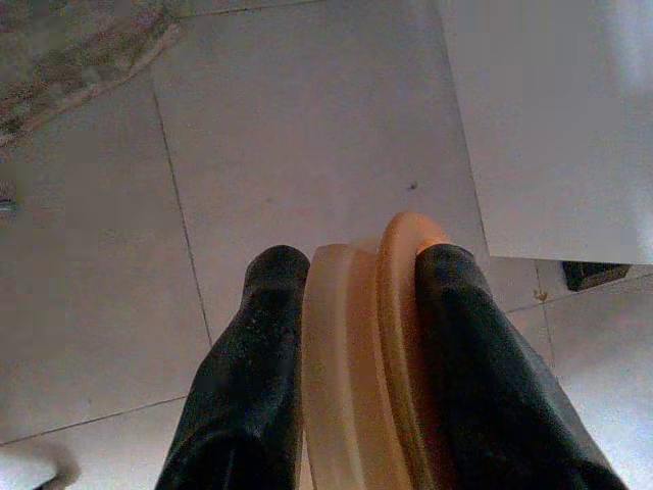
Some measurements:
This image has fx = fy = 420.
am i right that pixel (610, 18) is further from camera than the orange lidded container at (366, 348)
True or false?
true
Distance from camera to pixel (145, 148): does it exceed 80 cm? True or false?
false
